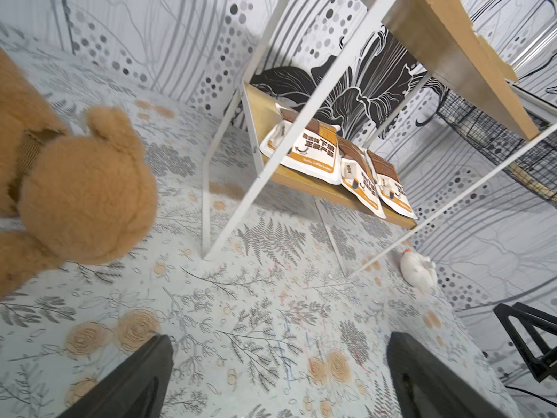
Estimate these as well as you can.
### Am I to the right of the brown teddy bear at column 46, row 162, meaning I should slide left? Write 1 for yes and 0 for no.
1

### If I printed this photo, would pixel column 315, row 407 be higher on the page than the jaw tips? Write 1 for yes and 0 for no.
0.

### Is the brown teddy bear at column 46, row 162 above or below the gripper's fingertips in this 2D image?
In the 2D image, the brown teddy bear at column 46, row 162 is above the gripper's fingertips.

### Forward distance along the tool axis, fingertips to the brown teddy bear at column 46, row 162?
About 0.129 metres, forward only.

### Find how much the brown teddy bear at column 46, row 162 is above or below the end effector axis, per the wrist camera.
Shift 0.033 metres up to line up.

